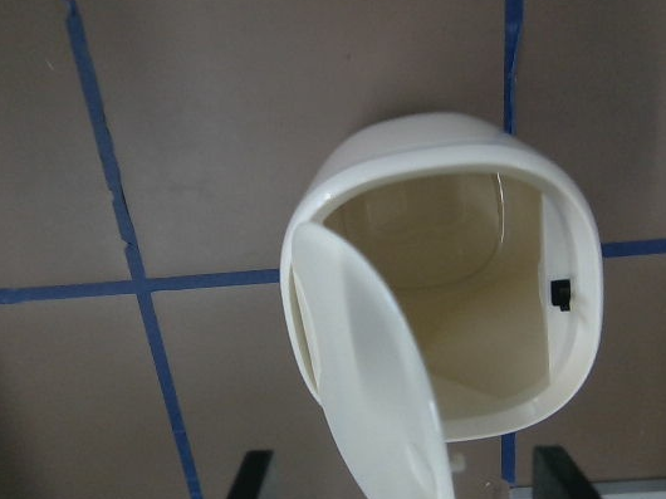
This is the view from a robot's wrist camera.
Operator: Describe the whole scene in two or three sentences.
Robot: A white, rounded plastic container stands open, showing its empty cream-coloured inside, with a white flap tilted up at one side. It sits on a dull brownish-grey surface marked with crossing lines of blue tape. Blurry dark gripper tips show at the bottom edge of the photo.
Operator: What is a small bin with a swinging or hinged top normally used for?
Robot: It is normally used for holding rubbish until it is thrown out.
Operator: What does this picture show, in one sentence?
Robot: It shows an open, empty white plastic container with its flap raised, seen from above on a brownish-grey surface with blue tape lines.
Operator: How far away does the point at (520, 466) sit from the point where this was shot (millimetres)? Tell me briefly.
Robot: The camera is separated from the point at (520, 466) by 414 mm.
